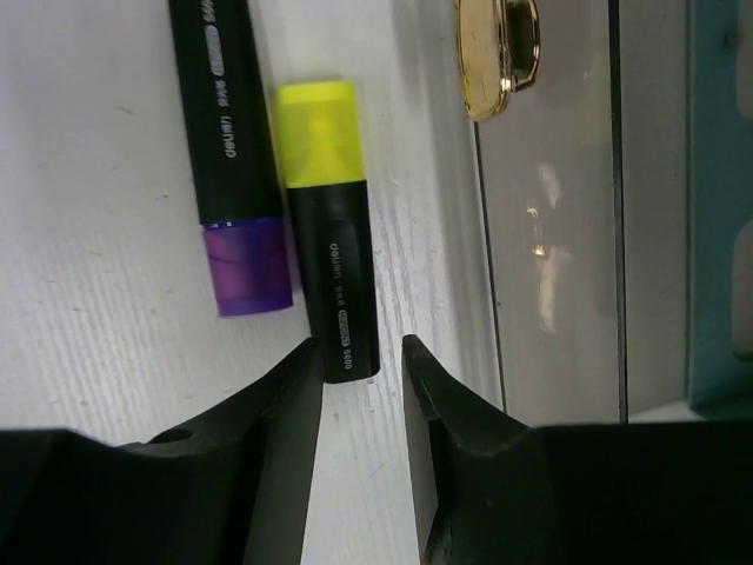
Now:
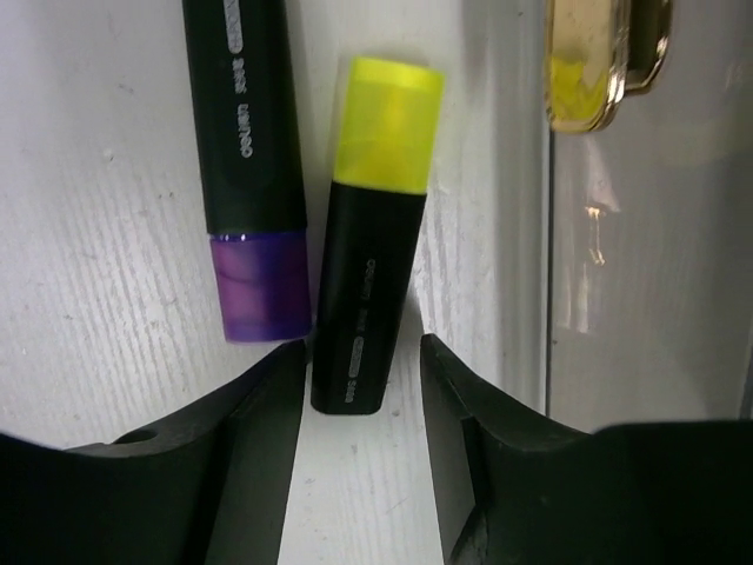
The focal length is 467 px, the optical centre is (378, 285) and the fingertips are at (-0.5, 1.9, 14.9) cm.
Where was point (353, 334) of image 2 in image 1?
[336, 308]
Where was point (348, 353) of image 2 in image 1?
[336, 325]
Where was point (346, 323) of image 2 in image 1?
[328, 299]
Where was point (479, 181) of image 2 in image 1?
[423, 173]
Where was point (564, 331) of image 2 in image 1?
[506, 294]
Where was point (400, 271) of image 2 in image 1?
[363, 248]
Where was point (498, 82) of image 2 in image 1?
[430, 94]
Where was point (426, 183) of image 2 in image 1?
[363, 172]
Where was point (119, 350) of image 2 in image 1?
[122, 337]
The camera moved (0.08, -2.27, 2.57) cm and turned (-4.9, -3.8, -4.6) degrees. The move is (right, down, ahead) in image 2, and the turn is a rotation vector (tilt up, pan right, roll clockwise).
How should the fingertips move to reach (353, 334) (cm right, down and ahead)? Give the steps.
In image 1: (336, 308)
Lens distortion: small
Corrected for the turn = (336, 308) rotated by (4.9, 3.8, 4.6) degrees = (367, 266)
Parallax in y = 266 - 334 = -68 px
Pixels from centre = 266 - 285 = -19 px
Depth = (focal length * move down - pixels from centre * move ahead) / parallax = (467 * (-2.27) - (-19) * 2.57) / (-68) = (-1060.09 - (-48.83)) / (-68) = -1011.26 / (-68) = 14.9 cm
Right of the camera = (x - centre x) * depth / focal length = (353 - 378) * 14.9 / 467 = -0.8 cm
Down from the camera = (y - centre y) * depth / focal length = (334 - 285) * 14.9 / 467 = 1.6 cm
From the fingertips = (right, down, depth) - fingertips = (-0.8, 1.6, 14.9) - (-0.5, 1.9, 14.9) = (-0.3, -0.3, 0.0) cm
Would closing now pinch that exact spot? yes
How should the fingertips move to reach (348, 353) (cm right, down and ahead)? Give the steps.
In image 1: (336, 325)
Lens distortion: small
Corrected for the turn = (336, 325) rotated by (4.9, 3.8, 4.6) degrees = (366, 283)
Parallax in y = 283 - 353 = -70 px
Pixels from centre = 283 - 285 = -2 px
Depth = (focal length * move down - pixels from centre * move ahead) / parallax = (467 * (-2.27) - (-2) * 2.57) / (-70) = (-1060.09 - (-5.14)) / (-70) = -1054.95 / (-70) = 15.1 cm
Right of the camera = (x - centre x) * depth / focal length = (348 - 378) * 15.1 / 467 = -1.0 cm
Down from the camera = (y - centre y) * depth / focal length = (353 - 285) * 15.1 / 467 = 2.2 cm
From the fingertips = (right, down, depth) - fingertips = (-1.0, 2.2, 15.1) - (-0.5, 1.9, 14.9) = (-0.5, 0.3, 0.2) cm
Would closing now pinch that exact spot? yes
